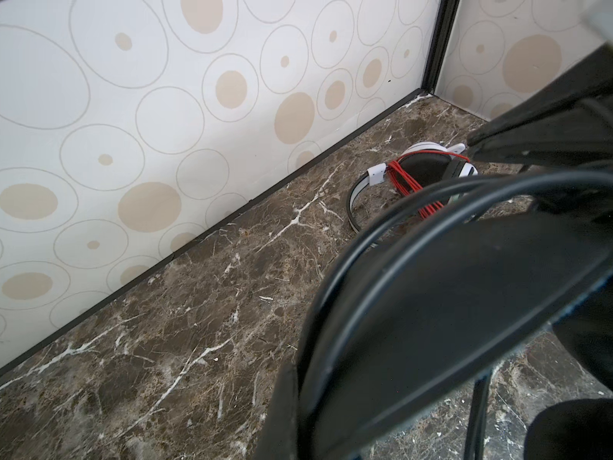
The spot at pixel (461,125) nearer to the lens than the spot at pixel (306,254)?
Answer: No
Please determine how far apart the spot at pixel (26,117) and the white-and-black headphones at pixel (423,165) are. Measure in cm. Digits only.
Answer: 57.1
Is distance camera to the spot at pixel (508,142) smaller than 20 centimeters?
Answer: Yes
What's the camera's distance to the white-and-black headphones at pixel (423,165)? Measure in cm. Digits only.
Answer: 46.2
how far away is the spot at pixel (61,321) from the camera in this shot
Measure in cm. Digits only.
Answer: 49.8
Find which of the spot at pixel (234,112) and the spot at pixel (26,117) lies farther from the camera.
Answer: spot at pixel (234,112)
